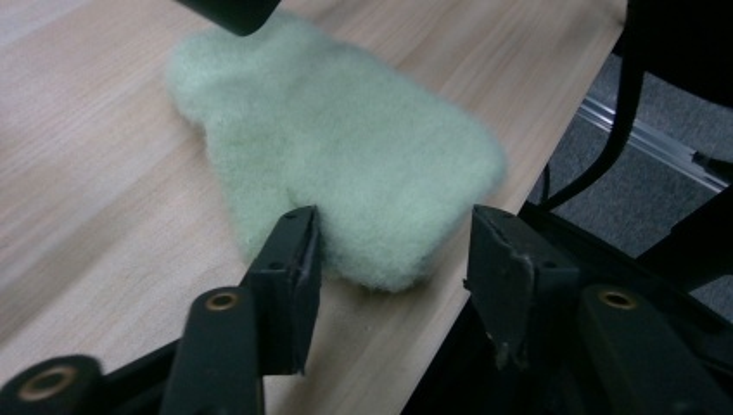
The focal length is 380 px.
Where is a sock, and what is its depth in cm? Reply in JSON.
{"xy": [336, 147], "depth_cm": 9.9}
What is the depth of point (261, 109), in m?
0.103
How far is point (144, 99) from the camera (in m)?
0.138
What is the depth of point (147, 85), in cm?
14.1
